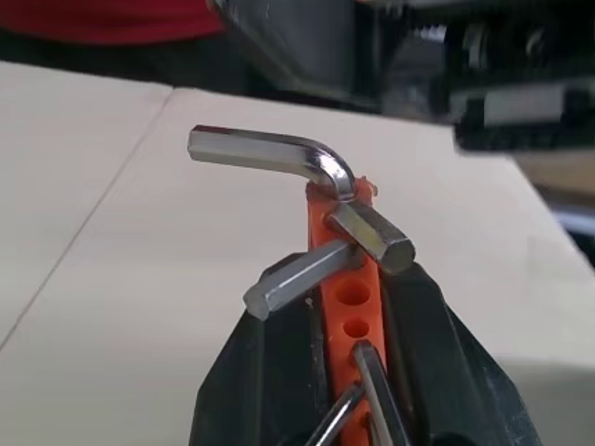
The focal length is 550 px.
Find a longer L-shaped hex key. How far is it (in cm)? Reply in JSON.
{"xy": [257, 148], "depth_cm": 9.2}
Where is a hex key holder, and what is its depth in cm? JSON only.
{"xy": [351, 308], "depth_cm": 7.4}
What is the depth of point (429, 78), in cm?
14.0
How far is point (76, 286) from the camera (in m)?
0.316
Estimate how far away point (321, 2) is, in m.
0.119
